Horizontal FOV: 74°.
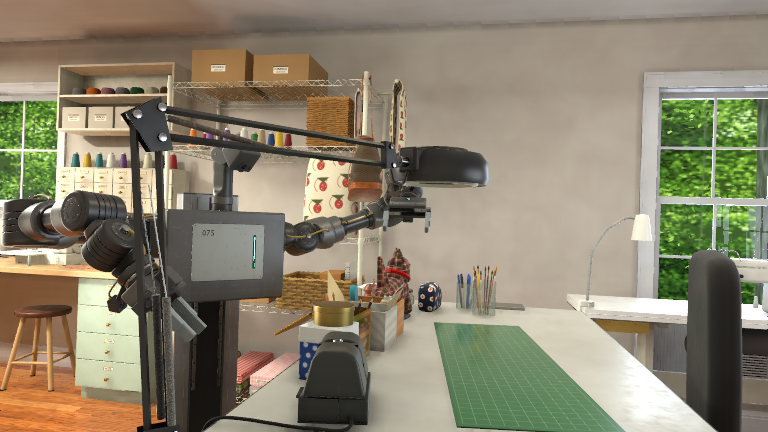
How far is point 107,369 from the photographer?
122.14 inches

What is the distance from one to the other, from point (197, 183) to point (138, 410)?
1.512 metres

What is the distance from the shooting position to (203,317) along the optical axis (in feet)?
5.525

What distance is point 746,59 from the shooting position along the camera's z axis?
300.4 centimetres

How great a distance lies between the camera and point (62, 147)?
3.835 metres

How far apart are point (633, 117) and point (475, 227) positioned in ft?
3.791

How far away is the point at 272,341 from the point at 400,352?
231.8cm

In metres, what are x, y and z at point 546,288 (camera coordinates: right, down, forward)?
(1.010, 0.451, 3.198)

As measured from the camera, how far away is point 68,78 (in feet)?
12.080

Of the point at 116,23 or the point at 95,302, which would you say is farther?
the point at 116,23

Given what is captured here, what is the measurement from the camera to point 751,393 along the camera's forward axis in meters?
2.638

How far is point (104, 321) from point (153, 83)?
5.583ft

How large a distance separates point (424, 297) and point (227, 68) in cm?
192.6

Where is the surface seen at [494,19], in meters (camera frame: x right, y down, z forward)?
(0.687, -1.222, 3.201)

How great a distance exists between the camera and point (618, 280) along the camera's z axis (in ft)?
10.239

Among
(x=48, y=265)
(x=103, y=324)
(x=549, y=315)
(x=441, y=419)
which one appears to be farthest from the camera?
(x=48, y=265)

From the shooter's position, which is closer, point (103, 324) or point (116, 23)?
point (103, 324)

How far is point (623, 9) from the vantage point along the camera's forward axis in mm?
2989

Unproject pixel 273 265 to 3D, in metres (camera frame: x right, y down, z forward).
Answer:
(-0.346, 0.155, 1.613)

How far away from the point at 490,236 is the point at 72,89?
3143mm

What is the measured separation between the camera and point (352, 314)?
1.182 m

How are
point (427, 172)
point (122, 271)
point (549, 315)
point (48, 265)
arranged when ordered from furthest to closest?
1. point (48, 265)
2. point (549, 315)
3. point (427, 172)
4. point (122, 271)
